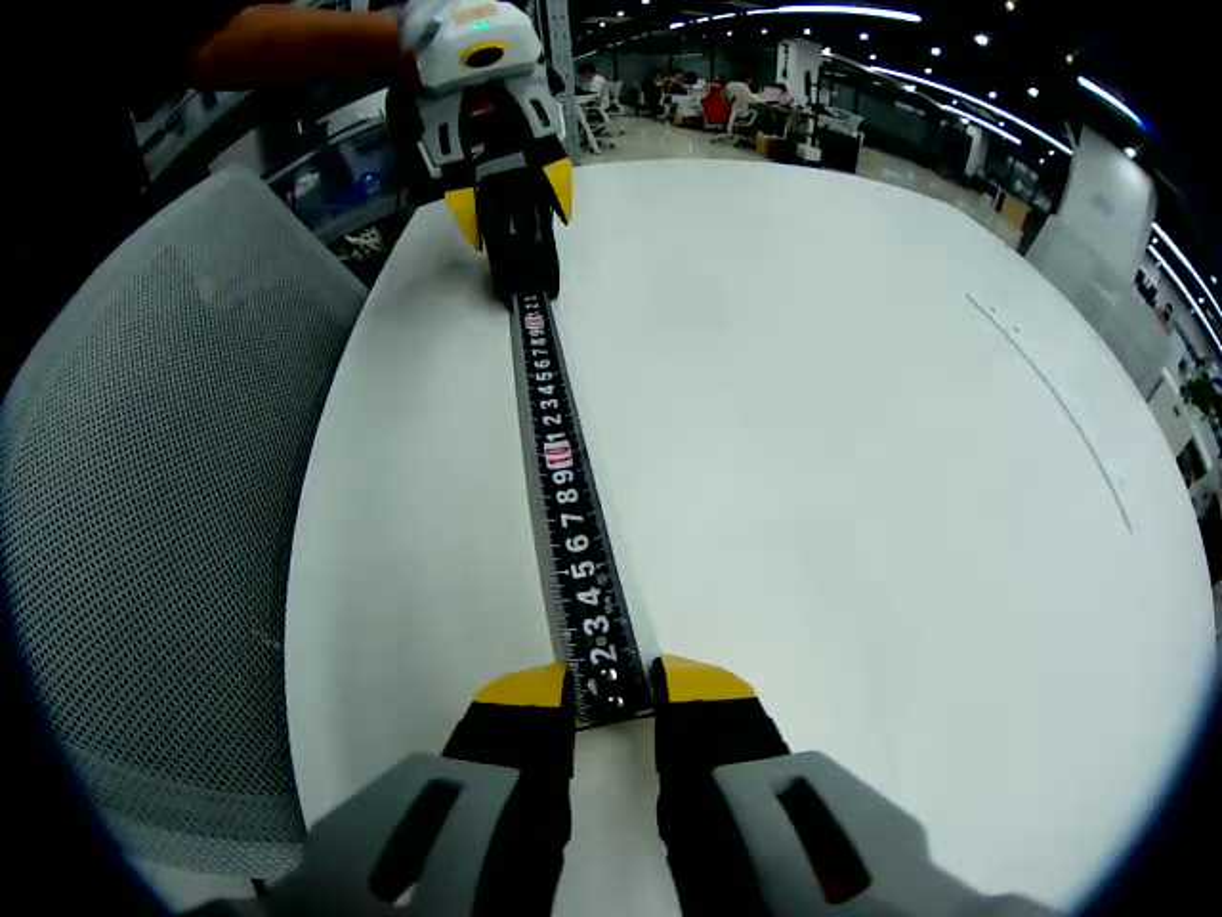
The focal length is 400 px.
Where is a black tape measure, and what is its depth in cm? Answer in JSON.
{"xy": [583, 593], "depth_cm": 12.6}
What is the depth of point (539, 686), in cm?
9.0
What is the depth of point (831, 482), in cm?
16.2
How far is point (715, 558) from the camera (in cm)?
14.7
